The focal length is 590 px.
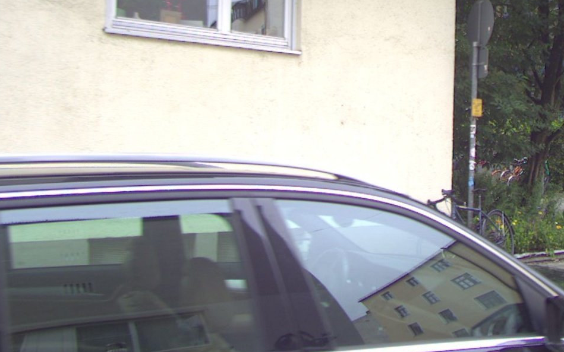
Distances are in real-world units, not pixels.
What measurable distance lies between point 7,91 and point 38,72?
27 centimetres

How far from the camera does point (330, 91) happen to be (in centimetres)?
607

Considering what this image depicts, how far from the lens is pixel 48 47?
4.94 m

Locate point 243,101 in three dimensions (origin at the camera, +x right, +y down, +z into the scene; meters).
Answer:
(-0.36, -0.69, 5.67)

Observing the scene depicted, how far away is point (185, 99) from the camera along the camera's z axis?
17.8 ft

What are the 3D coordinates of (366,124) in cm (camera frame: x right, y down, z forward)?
(93, -54, 629)

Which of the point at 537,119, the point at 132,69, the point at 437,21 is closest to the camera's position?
the point at 132,69

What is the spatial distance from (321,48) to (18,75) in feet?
9.20

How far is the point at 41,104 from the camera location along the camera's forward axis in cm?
494

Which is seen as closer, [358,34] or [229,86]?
[229,86]

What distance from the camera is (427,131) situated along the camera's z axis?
6618 mm

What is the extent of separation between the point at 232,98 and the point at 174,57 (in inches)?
25.8

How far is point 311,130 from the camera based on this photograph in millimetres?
5996

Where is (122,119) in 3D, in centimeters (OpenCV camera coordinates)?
(-137, -47, 520)

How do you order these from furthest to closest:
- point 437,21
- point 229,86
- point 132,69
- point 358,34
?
1. point 437,21
2. point 358,34
3. point 229,86
4. point 132,69

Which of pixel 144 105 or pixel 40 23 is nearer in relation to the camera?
pixel 40 23

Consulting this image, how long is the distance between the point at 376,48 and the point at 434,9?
930 mm

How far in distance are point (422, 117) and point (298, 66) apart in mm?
1660

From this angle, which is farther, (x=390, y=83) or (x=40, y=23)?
(x=390, y=83)

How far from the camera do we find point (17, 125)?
489 centimetres

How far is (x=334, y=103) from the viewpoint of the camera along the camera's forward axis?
609 centimetres

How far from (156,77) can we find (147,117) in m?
0.35

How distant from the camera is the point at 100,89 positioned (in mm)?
5097
